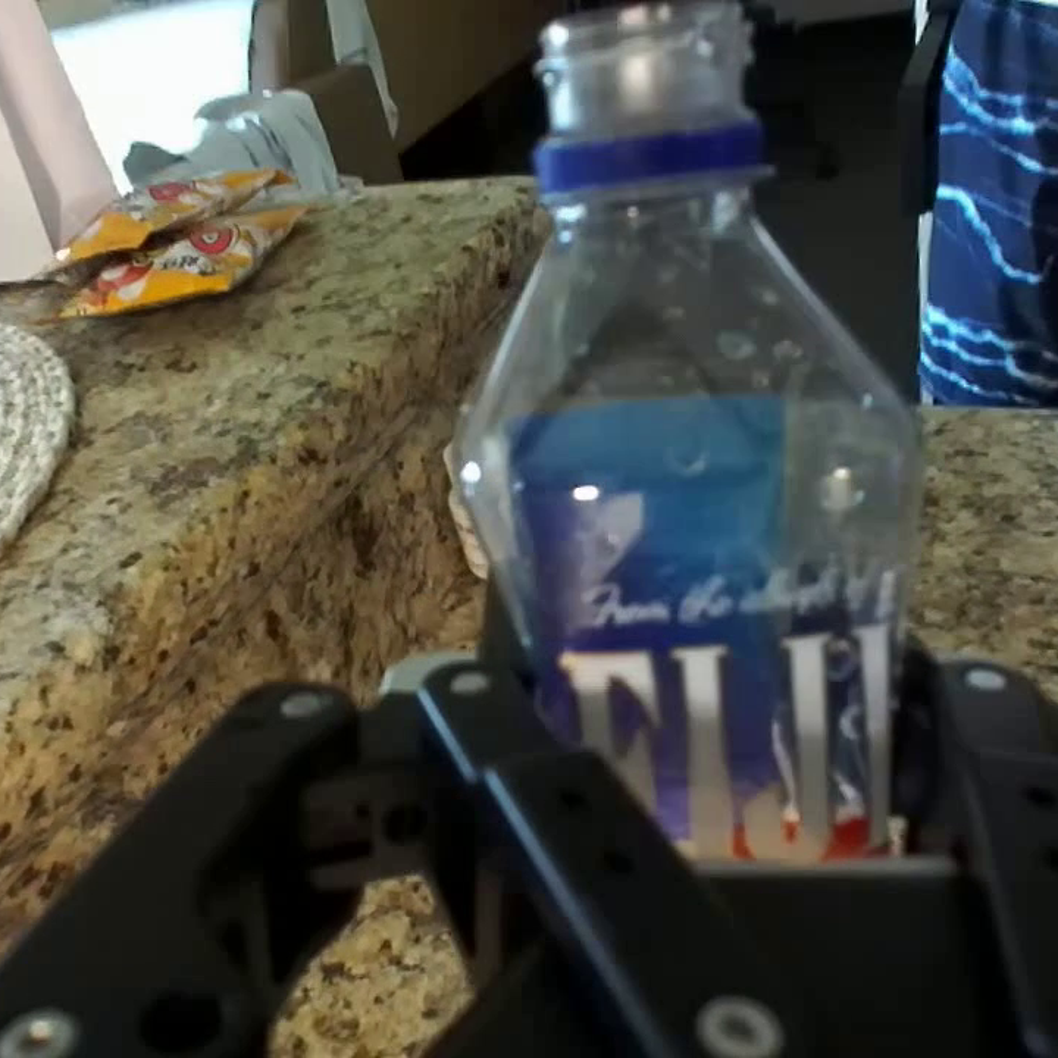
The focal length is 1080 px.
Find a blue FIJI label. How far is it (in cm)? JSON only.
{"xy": [713, 641], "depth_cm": 12.5}
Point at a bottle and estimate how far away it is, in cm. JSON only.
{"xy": [686, 438], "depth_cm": 12.2}
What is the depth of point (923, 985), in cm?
8.4
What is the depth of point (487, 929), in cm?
10.6
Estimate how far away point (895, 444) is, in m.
0.125
